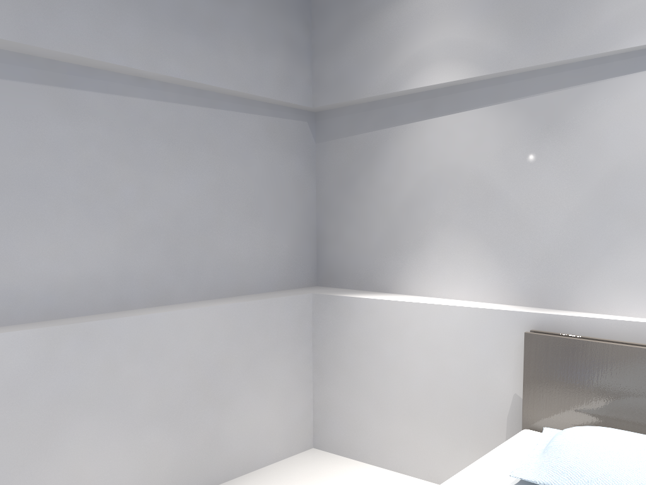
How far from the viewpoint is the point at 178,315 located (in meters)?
2.62

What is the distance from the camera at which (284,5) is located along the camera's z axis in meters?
3.20

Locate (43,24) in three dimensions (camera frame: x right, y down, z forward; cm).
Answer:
(-110, -86, 220)

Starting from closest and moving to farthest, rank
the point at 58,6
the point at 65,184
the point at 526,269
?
the point at 58,6 < the point at 65,184 < the point at 526,269

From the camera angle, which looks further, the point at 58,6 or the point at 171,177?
the point at 171,177

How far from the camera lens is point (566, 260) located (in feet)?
8.23

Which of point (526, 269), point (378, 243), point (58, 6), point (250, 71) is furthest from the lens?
point (378, 243)

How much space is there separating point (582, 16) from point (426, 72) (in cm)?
76

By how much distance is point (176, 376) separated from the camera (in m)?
2.62

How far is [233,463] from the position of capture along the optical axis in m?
2.85

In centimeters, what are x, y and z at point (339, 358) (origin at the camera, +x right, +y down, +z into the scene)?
(9, 64, 311)

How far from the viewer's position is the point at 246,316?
2.90m

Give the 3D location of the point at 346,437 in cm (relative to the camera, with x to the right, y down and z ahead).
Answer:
(13, 108, 310)

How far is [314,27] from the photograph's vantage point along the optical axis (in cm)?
336

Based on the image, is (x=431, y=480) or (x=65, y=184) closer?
(x=65, y=184)

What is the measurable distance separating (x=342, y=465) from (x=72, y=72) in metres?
2.34

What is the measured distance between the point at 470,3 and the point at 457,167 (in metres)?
0.79

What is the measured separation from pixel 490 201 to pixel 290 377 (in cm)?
143

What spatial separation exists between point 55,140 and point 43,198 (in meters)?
0.25

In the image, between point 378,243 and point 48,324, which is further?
point 378,243

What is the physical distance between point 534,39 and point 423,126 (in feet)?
2.29

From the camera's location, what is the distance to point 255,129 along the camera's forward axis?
10.4ft

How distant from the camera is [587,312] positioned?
8.06ft
